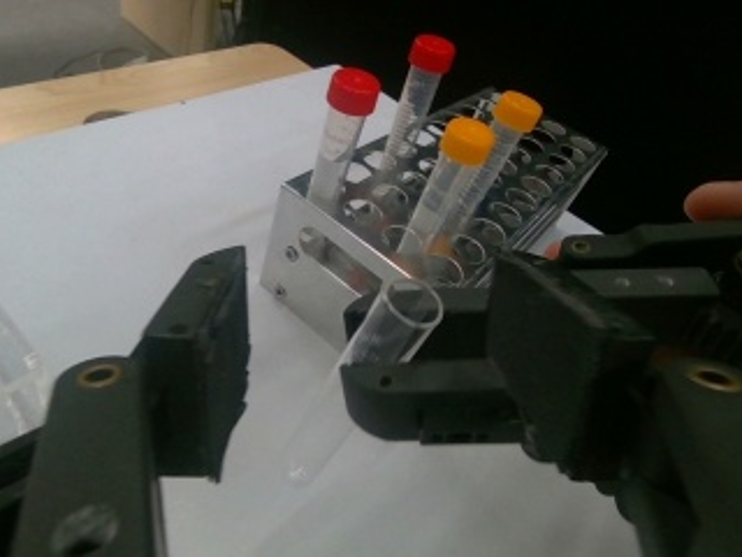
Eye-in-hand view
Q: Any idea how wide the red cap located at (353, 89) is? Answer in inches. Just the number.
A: 0.8
